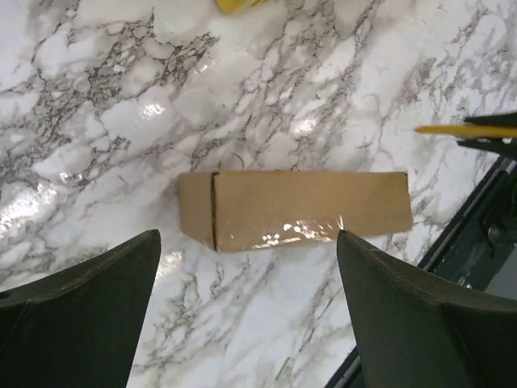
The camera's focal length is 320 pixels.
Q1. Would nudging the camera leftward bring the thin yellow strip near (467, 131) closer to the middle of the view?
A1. No.

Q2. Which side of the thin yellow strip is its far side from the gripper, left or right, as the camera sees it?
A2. Right.

